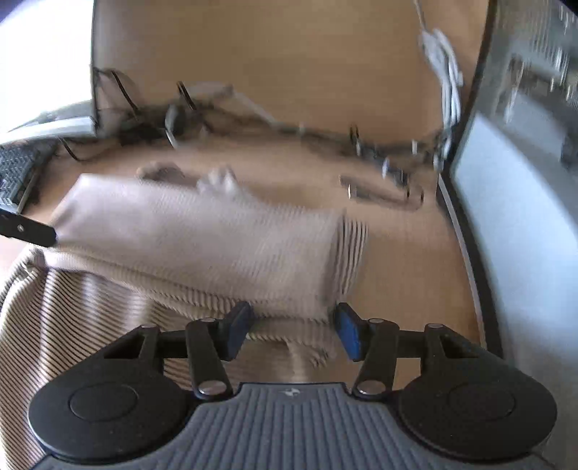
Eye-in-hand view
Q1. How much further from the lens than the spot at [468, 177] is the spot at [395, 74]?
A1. 67 mm.

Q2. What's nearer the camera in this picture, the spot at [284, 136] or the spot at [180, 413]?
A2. The spot at [180, 413].

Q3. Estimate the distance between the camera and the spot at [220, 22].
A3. 266 mm.

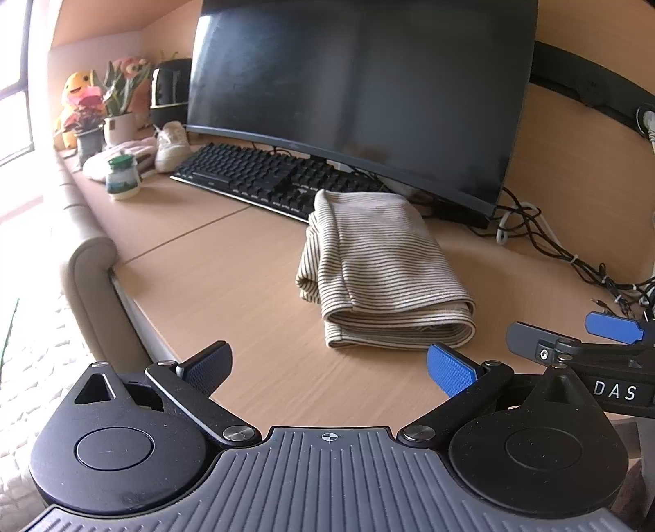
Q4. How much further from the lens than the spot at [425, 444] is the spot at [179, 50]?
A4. 762 mm.

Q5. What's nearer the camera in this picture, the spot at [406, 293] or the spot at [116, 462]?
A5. The spot at [116, 462].

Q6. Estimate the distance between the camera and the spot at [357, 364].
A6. 274 mm.

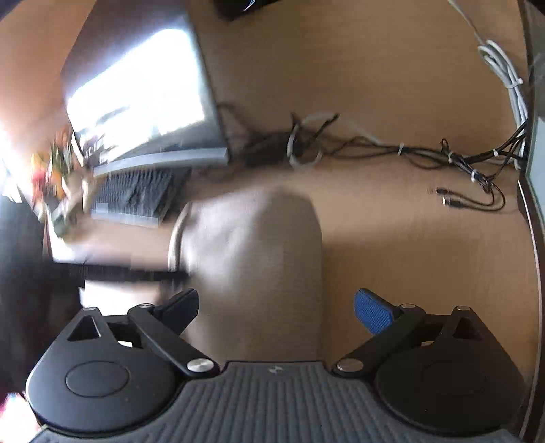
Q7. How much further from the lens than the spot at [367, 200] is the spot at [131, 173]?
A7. 227 mm.

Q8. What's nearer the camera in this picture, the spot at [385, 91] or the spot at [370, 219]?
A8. The spot at [370, 219].

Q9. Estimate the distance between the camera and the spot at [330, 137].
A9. 404 mm.

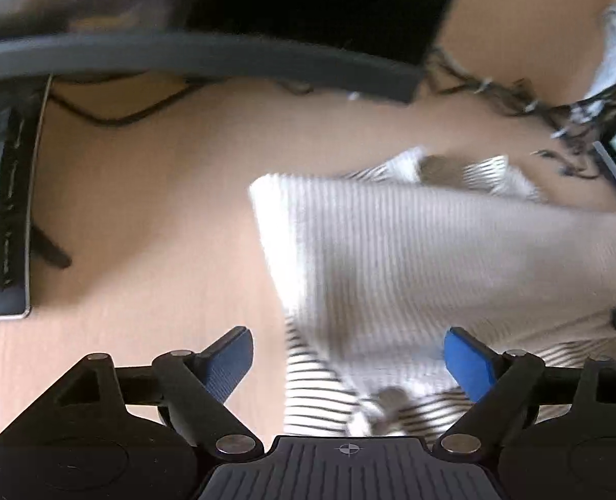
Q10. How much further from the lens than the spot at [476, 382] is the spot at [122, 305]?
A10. 72 mm.

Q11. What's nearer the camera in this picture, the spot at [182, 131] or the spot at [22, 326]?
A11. The spot at [22, 326].

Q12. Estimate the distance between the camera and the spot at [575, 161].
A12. 357 mm.

